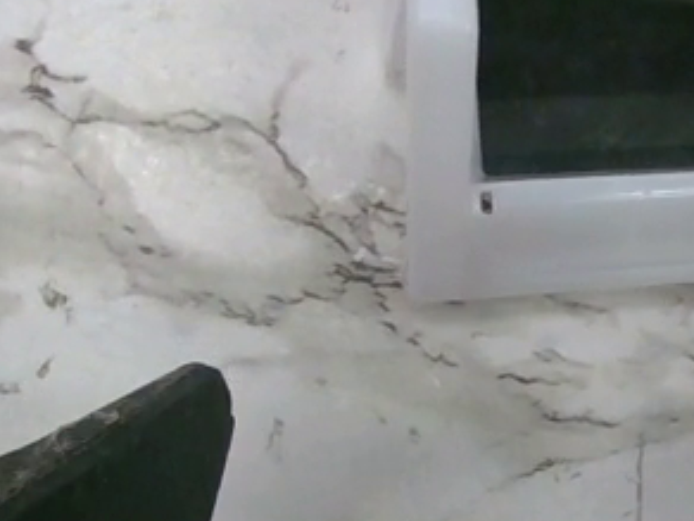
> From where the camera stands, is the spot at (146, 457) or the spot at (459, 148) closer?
the spot at (146, 457)
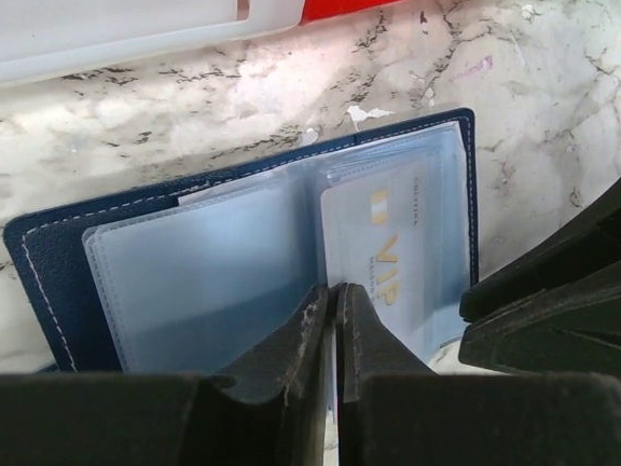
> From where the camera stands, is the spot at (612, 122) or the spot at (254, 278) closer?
the spot at (254, 278)
